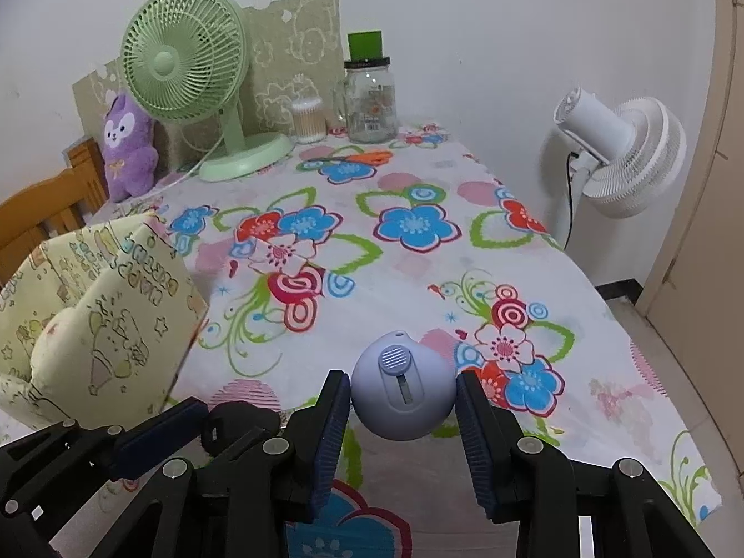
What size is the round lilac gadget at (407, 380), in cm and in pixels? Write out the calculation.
Real size ~ 3.7 cm
Edge pixels: (375, 433), (428, 347)
Apparent size = sqrt((428 - 375)**2 + (433 - 347)**2) = 101 px
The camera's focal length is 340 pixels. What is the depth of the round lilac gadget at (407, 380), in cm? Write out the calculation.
Distance = focal length * real size / apparent size = 340 * 3.7 / 101 = 12.5 cm
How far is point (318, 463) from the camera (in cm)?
7.5
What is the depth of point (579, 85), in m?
0.602
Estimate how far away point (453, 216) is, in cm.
33.2
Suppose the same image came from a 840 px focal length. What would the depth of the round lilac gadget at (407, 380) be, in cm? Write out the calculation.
Distance = focal length * real size / apparent size = 840 * 3.7 / 101 = 30.8 cm
